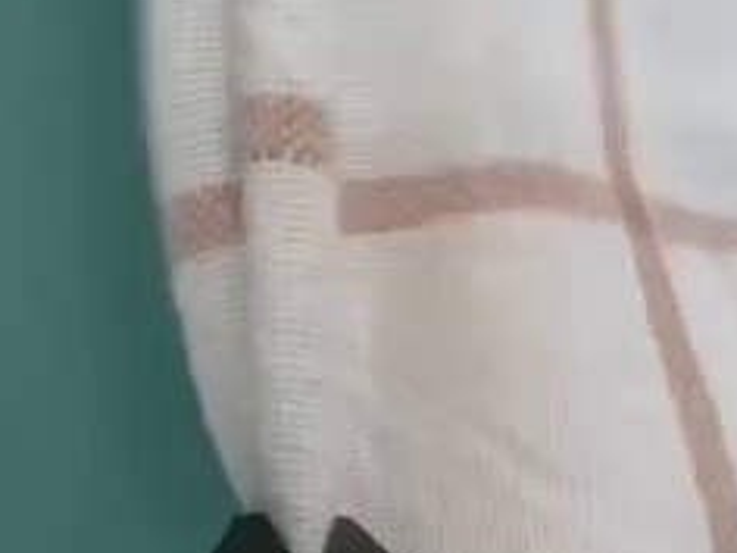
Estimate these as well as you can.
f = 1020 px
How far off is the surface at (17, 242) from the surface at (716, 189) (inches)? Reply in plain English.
Roughly 4.5 in in a straight line.

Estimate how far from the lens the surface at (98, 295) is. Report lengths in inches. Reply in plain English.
6.7 in, roughly.

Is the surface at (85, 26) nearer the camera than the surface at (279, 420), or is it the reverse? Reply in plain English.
The surface at (279, 420) is the nearer one.

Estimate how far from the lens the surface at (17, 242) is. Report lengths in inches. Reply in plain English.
Roughly 6.7 in from the viewpoint.

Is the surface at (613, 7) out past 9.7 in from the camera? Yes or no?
No.

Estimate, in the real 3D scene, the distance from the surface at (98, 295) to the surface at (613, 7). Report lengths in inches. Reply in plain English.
I'd say 3.7 in.

